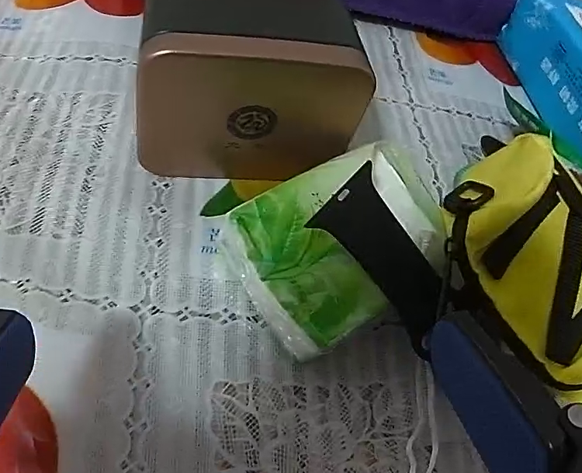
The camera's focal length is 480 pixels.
the spot at <112, 66> depth - 20.3 cm
3D dist the spot at <112, 66> to the spot at <413, 48> - 17.5 cm
line length the spot at <134, 176> to the spot at <304, 471> - 12.4 cm
the spot at <524, 42> observed depth - 26.5 cm
the spot at <408, 130> ↔ the spot at <240, 98> distance - 10.9 cm
depth gap the spot at <413, 48> vs the spot at <240, 98> - 11.4 cm
the spot at <304, 471> distance from viewpoint - 13.9 cm
